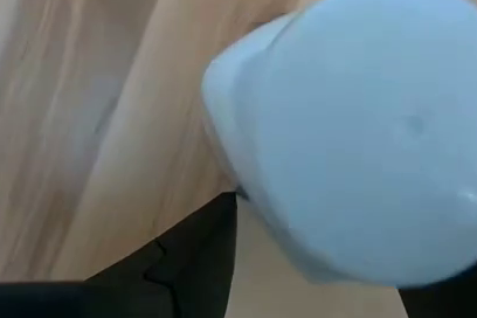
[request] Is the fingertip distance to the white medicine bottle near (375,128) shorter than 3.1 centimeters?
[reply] no
